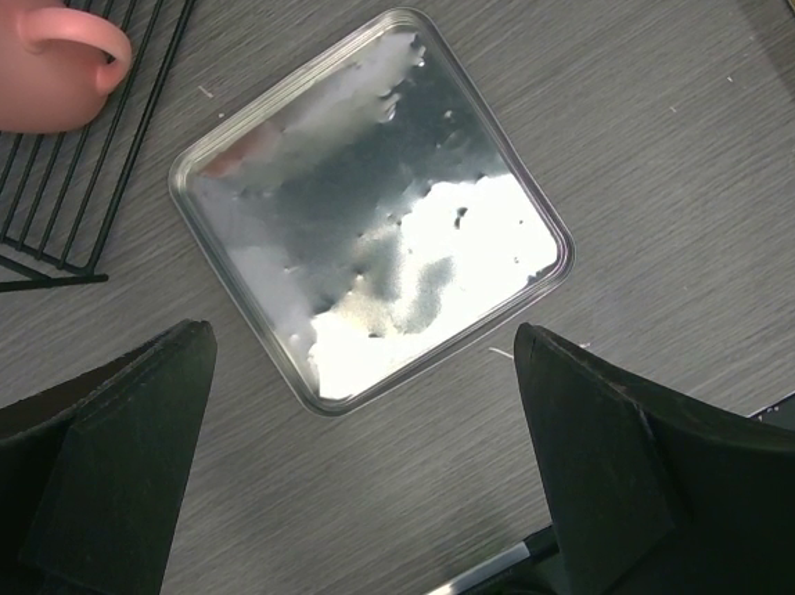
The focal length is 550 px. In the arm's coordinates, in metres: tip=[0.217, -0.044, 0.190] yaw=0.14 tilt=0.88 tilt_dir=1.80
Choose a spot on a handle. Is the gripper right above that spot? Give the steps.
Handle: at (46, 24)
Going straight down, the gripper lands at: (399, 295)
Gap right in the image ≈ -0.144 m
Gap up in the image ≈ 0.120 m
Image right, in the arm's axes = (cos(yaw), sin(yaw)) = (cos(0.14), sin(0.14)) = (0.990, 0.140)
Image up, in the arm's axes = (-sin(yaw), cos(yaw)) = (-0.140, 0.990)
Move = gap right × image right + gap up × image up = -0.144 × (0.990, 0.140) + 0.120 × (-0.140, 0.990) = (-0.159, 0.099) m
Goal = tip + move = (0.217, -0.044) + (-0.159, 0.099) = (0.058, 0.055) m
Distance to move = √((-0.159)² + 0.099²) = 0.187 m
Lined up (within 0.02 m)? 0.187 ≥ 0.02, so no
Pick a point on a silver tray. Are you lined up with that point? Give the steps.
Silver tray: at (363, 208)
Going straight down, the gripper lands at: (399, 295)
Gap right in the image ≈ -0.022 m
Gap up in the image ≈ 0.052 m
Image right, in the arm's axes = (cos(yaw), sin(yaw)) = (cos(0.14), sin(0.14)) = (0.990, 0.140)
Image up, in the arm's axes = (-sin(yaw), cos(yaw)) = (-0.140, 0.990)
Move = gap right × image right + gap up × image up = -0.022 × (0.990, 0.140) + 0.052 × (-0.140, 0.990) = (-0.029, 0.048) m
Goal = tip + move = (0.217, -0.044) + (-0.029, 0.048) = (0.188, 0.004) m
Distance to move = √((-0.029)² + 0.048²) = 0.056 m
Lined up (within 0.02 m)? 0.056 ≥ 0.02, so no
